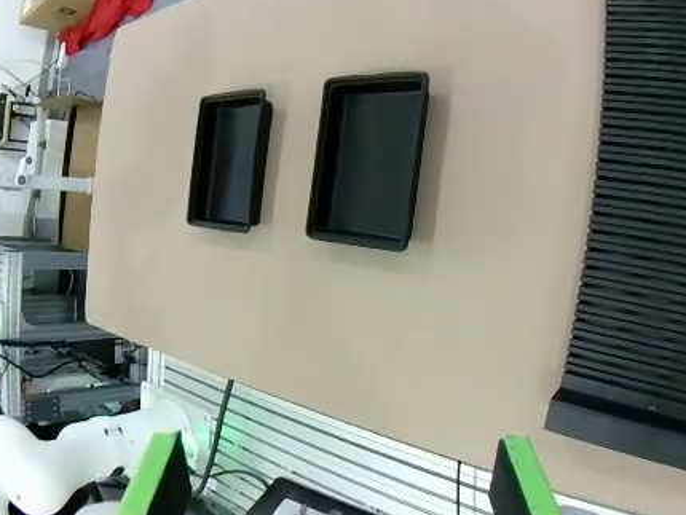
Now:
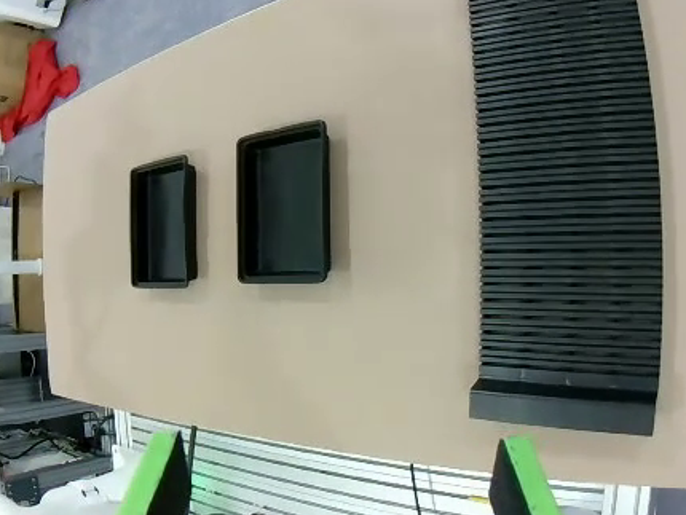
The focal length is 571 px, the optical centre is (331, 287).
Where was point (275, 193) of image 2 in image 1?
[359, 145]
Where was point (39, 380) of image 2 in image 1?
[74, 300]
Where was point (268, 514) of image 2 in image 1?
[296, 480]
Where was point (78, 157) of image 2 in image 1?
[145, 78]
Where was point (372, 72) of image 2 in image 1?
[486, 30]
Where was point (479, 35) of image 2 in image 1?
[614, 10]
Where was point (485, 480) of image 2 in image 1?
hidden
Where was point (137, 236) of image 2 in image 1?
[200, 170]
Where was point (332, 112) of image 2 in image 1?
[437, 65]
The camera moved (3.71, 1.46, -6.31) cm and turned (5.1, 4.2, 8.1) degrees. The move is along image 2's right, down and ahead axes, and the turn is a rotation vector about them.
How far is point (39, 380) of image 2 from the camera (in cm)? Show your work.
In image 1: (74, 300)
Lens distortion: too large to triangulate
Estimated depth ≈ 245.7 cm
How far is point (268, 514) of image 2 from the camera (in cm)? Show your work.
In image 1: (296, 480)
Lens distortion: too large to triangulate
Estimated depth ≈ 93.3 cm
